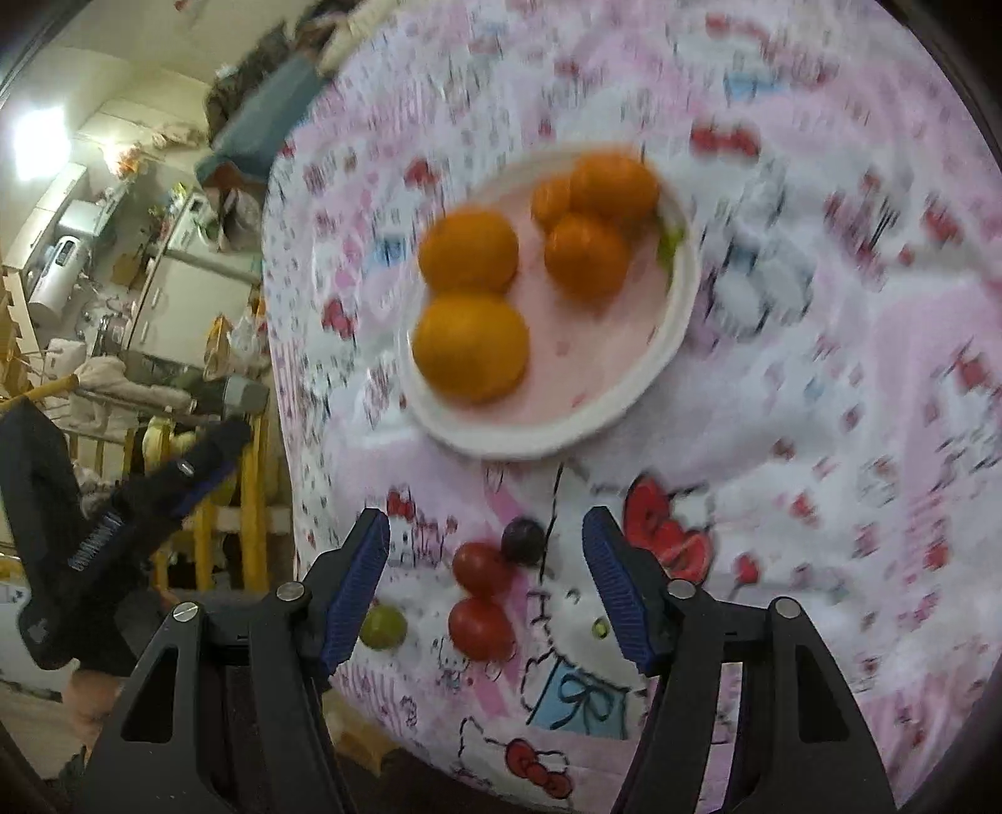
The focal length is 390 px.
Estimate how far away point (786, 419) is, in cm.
12.0
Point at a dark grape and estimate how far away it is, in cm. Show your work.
Pixel: (523, 542)
Opposite edges: (501, 536), (546, 547)
Apparent size = √((546 − 501)² + (547 − 536)²) = 46 px
True size ≈ 2.4 cm
Distance from the camera = focal length × true size / apparent size = 390 × 2.4 / 46 = 20.3 cm
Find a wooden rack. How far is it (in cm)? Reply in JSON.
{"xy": [251, 495], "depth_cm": 128.6}
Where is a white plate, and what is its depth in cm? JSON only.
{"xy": [680, 326], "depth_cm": 14.2}
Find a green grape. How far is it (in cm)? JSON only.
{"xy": [382, 627], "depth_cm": 21.4}
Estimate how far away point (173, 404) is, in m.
1.039
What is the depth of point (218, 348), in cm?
167.6
